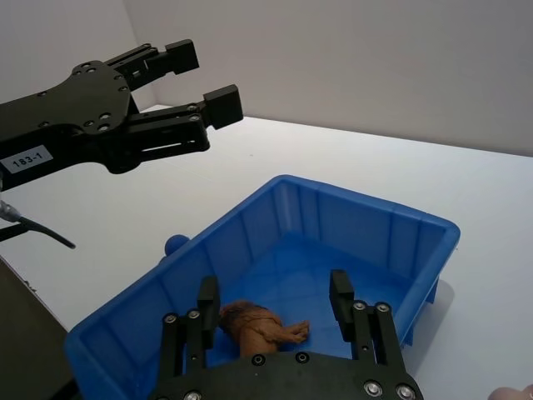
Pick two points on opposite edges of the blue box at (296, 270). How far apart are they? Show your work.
Actual span ≈ 26.7 cm
Edges: (96, 311), (459, 237)
Span in pixels = √((459 - 96)² + (311 - 237)²) = 370 px
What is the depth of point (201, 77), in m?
0.72
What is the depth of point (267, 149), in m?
0.56
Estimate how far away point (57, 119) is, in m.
0.16
